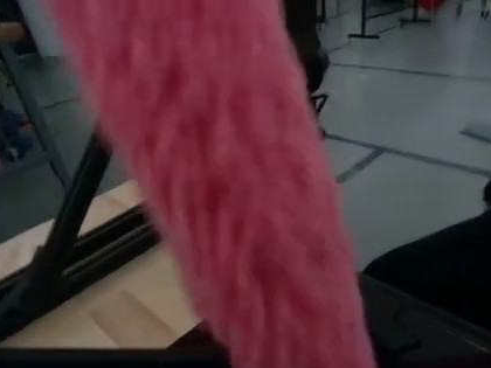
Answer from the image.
In this camera frame, the fingers aim at the pink towel at 187,68 once they move up.
The side of the gripper that the pink towel at 187,68 is on is the left.
